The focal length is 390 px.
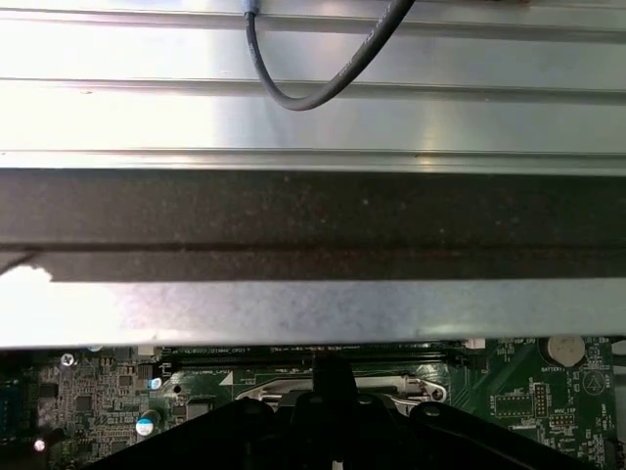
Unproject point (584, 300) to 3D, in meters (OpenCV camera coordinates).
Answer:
(0.032, 0.007, 0.045)

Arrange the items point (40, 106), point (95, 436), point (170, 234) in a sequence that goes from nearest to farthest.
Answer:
point (170, 234), point (95, 436), point (40, 106)

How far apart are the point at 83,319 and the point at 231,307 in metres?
0.016

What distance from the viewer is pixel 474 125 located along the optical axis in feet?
0.772

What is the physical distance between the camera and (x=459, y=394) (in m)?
0.195

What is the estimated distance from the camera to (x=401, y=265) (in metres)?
0.043

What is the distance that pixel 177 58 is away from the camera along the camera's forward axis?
0.216 metres

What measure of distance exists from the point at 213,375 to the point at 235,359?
13 millimetres

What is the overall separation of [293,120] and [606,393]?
8.87 inches

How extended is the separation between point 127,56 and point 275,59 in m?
0.082

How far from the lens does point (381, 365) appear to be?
7.57 inches

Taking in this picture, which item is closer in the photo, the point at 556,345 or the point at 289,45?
the point at 556,345

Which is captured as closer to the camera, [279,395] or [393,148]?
[279,395]

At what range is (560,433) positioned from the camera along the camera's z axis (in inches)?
7.79

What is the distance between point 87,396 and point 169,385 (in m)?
0.038

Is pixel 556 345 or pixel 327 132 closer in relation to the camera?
pixel 556 345

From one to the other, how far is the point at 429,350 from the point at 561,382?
0.074 meters

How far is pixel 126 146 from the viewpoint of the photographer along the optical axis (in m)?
0.218

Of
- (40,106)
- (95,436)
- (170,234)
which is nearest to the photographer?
(170,234)

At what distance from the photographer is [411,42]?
22.9 centimetres

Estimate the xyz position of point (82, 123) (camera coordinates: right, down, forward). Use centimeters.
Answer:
(-12.8, -6.6, 21.5)

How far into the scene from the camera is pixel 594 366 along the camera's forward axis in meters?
0.202

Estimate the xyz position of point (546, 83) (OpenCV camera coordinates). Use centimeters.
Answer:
(14.4, -9.7, 23.5)
